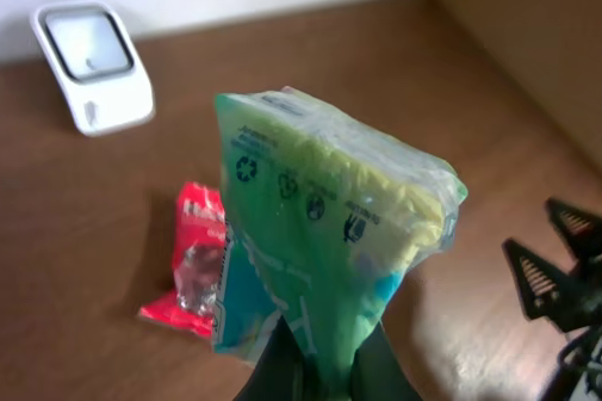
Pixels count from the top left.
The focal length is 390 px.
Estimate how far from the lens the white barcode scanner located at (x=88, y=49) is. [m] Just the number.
0.426
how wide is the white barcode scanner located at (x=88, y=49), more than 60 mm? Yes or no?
yes
